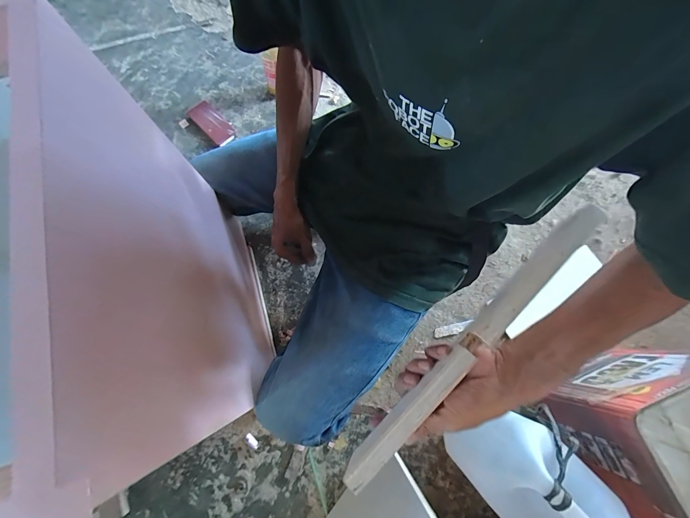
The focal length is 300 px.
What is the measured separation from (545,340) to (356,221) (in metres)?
0.277

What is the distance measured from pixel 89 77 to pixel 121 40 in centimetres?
85.6

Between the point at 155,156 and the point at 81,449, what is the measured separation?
0.331m

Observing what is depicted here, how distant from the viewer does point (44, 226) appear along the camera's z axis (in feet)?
0.619

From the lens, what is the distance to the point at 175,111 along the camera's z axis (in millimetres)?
832

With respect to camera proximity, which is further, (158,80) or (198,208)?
(158,80)

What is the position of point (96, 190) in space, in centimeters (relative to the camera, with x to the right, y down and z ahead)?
(-21.7, -6.0, 26.3)

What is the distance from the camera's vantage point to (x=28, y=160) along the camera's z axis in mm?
198

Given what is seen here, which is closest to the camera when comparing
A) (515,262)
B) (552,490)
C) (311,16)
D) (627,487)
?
(311,16)

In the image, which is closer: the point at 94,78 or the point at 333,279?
the point at 94,78

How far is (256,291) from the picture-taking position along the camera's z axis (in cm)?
66.3

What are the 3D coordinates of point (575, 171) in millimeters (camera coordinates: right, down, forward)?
(168, -64, 219)

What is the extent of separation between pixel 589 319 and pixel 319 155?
0.409 metres

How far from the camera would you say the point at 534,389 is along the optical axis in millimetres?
286

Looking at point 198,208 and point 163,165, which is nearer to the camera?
point 163,165

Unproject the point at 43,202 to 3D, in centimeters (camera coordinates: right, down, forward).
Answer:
(-19.4, -3.6, 19.4)

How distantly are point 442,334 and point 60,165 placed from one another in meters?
0.656

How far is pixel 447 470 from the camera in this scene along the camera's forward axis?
58.8 cm

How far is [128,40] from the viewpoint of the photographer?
895 millimetres

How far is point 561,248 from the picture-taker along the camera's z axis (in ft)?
0.975

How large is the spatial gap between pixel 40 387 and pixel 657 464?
0.617m

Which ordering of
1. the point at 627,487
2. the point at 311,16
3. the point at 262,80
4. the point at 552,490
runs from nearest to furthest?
the point at 311,16 < the point at 552,490 < the point at 627,487 < the point at 262,80

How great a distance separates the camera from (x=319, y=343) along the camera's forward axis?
0.445 m
